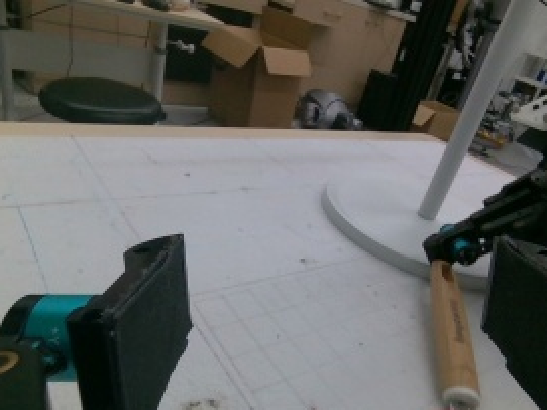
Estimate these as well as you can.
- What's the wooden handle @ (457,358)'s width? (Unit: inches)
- 0.7 in
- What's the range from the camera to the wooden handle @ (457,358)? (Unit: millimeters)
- 248 mm
